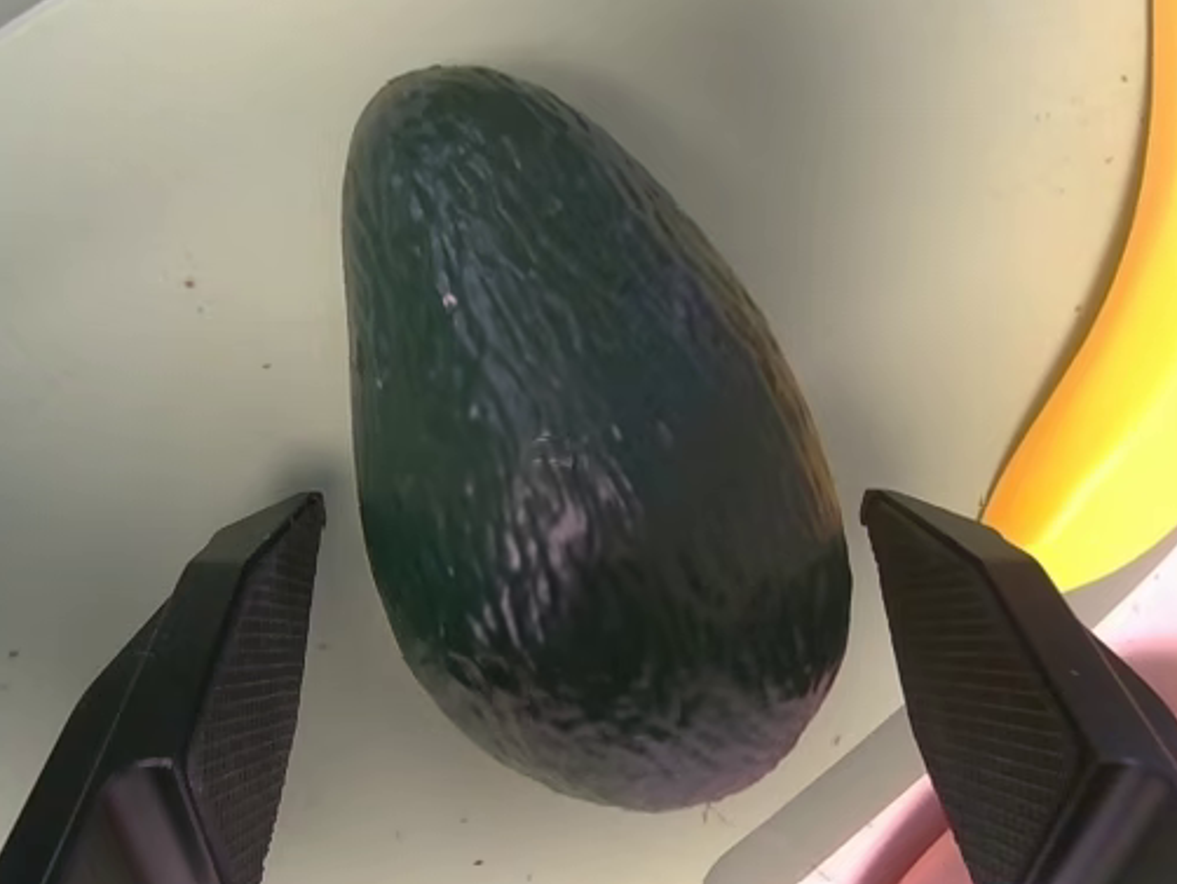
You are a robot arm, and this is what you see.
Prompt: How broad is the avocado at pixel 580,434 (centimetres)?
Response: 5.4 centimetres

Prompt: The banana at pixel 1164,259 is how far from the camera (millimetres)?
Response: 180 millimetres

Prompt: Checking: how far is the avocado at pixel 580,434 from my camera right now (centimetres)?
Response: 9.6 centimetres

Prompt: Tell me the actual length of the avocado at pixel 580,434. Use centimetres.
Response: 9.2 centimetres

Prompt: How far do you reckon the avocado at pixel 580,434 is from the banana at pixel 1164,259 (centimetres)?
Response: 15.2 centimetres

